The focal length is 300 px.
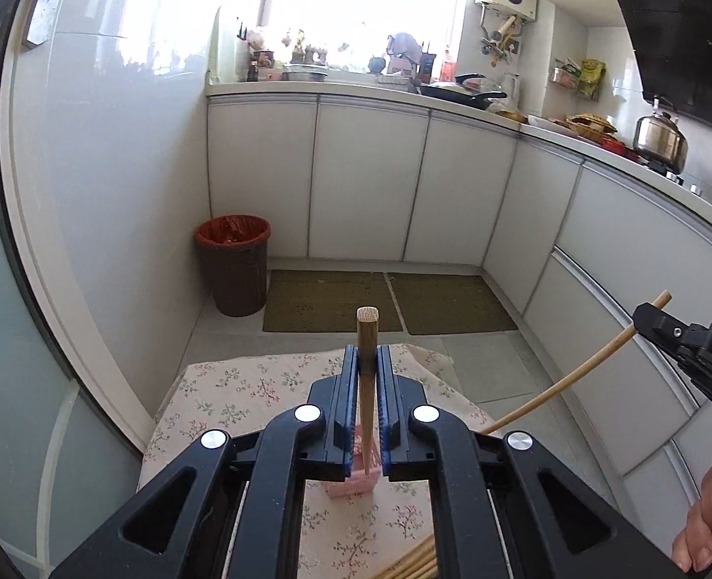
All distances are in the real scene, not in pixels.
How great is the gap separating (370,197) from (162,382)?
964mm

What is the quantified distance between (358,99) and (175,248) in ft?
2.547

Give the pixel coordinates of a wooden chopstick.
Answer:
(368,392)

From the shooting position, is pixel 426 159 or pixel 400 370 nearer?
pixel 400 370

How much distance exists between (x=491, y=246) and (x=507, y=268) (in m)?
0.166

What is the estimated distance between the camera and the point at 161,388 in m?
0.686

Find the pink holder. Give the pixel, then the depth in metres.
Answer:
(352,483), 0.341 metres

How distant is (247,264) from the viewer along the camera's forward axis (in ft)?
3.064

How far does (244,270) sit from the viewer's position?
3.089 feet

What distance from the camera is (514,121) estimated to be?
952 mm

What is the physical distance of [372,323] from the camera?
106 mm

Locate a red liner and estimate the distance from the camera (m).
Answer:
[234, 228], 1.053 m

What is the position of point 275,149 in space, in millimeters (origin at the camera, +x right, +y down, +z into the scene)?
(-294, -498, 976)

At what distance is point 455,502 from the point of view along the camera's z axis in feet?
0.157

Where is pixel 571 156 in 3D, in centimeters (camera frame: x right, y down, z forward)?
(70.8, -43.8, 74.1)

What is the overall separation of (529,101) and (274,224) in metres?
1.466

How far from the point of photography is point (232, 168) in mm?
994

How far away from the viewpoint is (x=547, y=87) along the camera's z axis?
1049mm

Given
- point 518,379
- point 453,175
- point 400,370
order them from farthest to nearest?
point 453,175 → point 518,379 → point 400,370

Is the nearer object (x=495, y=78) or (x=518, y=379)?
(x=518, y=379)

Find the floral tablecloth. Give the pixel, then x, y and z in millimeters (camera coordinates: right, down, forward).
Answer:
(252, 392), at (-189, 187, 504)
